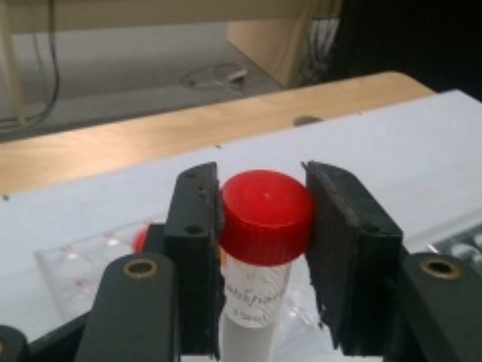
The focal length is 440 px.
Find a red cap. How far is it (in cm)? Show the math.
Location: (266, 199)
Edges: (226, 216), (311, 220)
Apparent span = √((311 − 226)² + (220 − 216)²) = 85 px
Physical span ≈ 1.9 cm
Depth = focal length × physical span ÷ apparent span = 440 × 1.9 ÷ 85 = 9.8 cm
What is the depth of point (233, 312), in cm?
12.8
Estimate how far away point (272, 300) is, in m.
0.121
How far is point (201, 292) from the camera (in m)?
0.081
